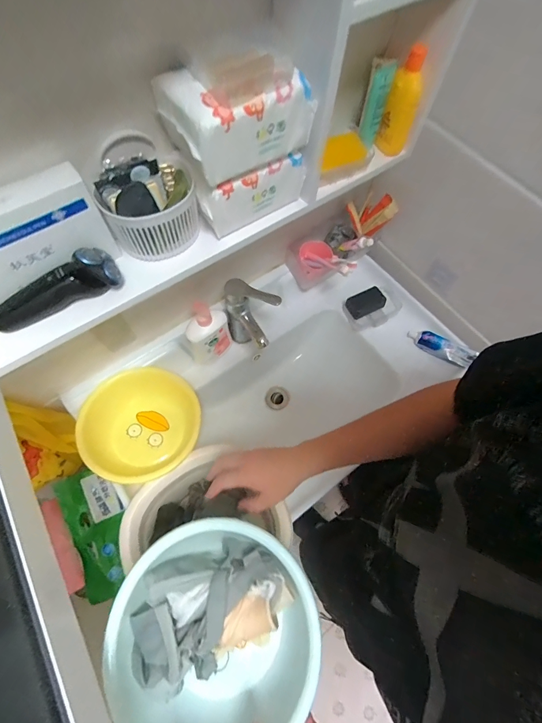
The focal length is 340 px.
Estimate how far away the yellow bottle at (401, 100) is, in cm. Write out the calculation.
Opposite edges: (421, 43), (386, 156)
Real size ~ 18.7 cm
Size in pixels = sqrt((421 - 386)**2 + (156 - 43)**2) = 118 px
Depth = focal length * real size / size in pixels = 340 * 18.7 / 118 = 53.9 cm
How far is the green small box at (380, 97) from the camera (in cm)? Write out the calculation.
Opposite edges: (394, 59), (366, 148)
Real size ~ 14.6 cm
Size in pixels = sqrt((394 - 366)**2 + (148 - 59)**2) = 93 px
Depth = focal length * real size / size in pixels = 340 * 14.6 / 93 = 53.4 cm
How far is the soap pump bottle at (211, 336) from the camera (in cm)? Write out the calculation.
Opposite edges: (203, 303), (203, 363)
Real size ~ 13.3 cm
Size in pixels = 363 - 303 = 60 px
Depth = focal length * real size / size in pixels = 340 * 13.3 / 60 = 75.4 cm
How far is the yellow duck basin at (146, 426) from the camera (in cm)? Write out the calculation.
Opposite edges: (75, 426), (201, 426)
Real size ~ 26.0 cm
Size in pixels = 201 - 75 = 126 px
Depth = focal length * real size / size in pixels = 340 * 26.0 / 126 = 70.2 cm
